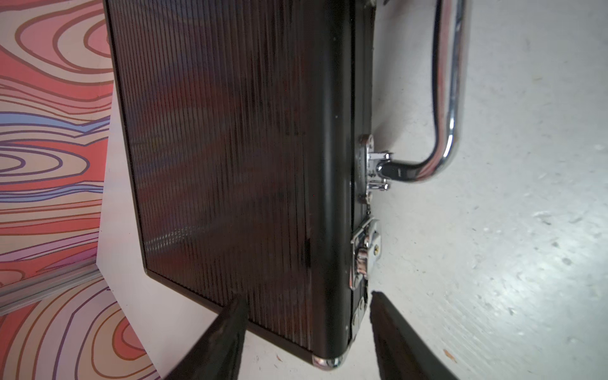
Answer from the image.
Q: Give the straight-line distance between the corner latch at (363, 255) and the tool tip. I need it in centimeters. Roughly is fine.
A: The distance separating the corner latch at (363, 255) from the fingertips is 4 cm.
